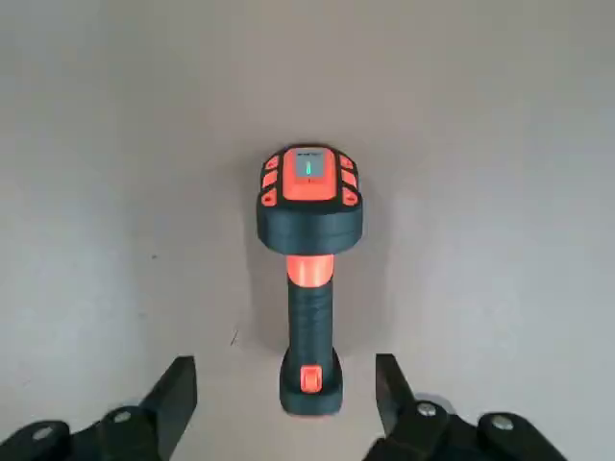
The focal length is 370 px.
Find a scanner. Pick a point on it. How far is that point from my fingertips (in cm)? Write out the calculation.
Where the fingertips would meet: pixel (288, 362), depth ≈ 15.6 cm
Scanner: pixel (308, 278), depth ≈ 23.9 cm
Forward = object depth − fingertip depth = 23.9 − 15.6 = 8.3 cm
Right of the fingertips ≈ 0.9 cm
Down from the fingertips ≈ -2.5 cm
Distance = √(forward² + right² + down²) = √(8.3² + 0.9² + (-2.5)²) = 8.7 cm
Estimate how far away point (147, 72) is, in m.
0.28
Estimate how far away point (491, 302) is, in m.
0.32
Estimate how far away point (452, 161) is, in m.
0.30
